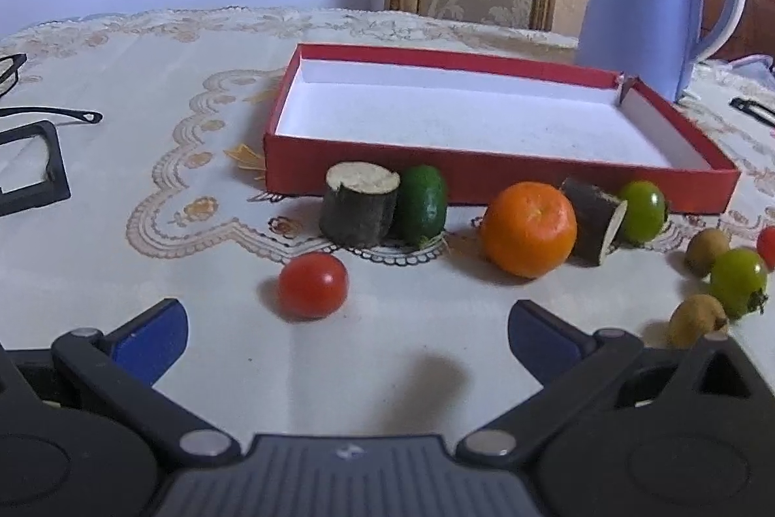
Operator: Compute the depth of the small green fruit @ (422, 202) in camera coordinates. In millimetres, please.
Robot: 224 millimetres
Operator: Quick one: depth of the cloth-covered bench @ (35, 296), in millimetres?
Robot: 177 millimetres
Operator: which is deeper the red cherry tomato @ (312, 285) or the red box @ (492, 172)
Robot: the red box
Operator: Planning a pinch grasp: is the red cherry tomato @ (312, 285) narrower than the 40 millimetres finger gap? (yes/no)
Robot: yes
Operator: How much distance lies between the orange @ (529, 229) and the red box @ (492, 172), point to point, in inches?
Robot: 2.1 inches
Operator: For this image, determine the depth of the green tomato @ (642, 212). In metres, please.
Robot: 0.226 metres
